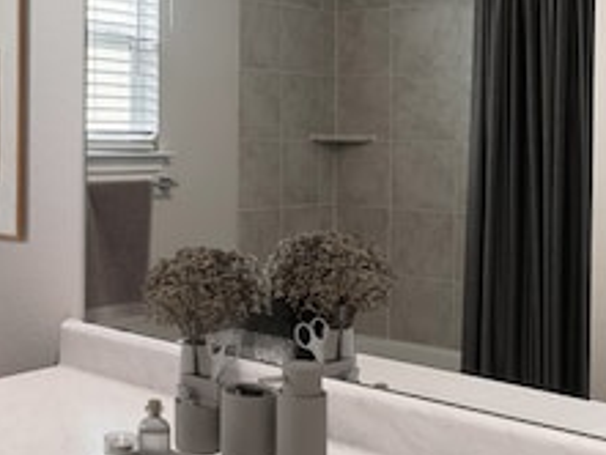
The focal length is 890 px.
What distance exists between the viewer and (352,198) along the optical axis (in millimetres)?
1459

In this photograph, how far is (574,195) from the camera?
4.25 feet

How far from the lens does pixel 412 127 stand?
141cm

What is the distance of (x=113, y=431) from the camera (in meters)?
1.40

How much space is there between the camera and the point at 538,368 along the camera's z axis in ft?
4.34

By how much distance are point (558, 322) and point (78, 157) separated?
0.95m

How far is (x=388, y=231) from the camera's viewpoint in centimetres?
143

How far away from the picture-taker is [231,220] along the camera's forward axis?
63.0 inches

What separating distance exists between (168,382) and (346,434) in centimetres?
37

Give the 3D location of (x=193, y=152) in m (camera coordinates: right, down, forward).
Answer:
(-0.21, -0.14, 1.66)

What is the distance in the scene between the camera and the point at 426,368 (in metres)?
1.40

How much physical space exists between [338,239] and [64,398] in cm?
57

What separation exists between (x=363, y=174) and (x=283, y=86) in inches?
8.2

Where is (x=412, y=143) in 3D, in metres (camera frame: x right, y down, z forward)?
(0.15, -0.12, 1.41)

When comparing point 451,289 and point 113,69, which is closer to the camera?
point 451,289

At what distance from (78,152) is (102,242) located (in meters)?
0.19

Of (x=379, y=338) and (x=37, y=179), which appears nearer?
(x=379, y=338)

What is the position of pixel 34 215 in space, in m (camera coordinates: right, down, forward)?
(-0.58, -0.03, 1.87)

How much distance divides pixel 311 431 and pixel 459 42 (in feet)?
1.95

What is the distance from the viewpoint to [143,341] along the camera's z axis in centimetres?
168
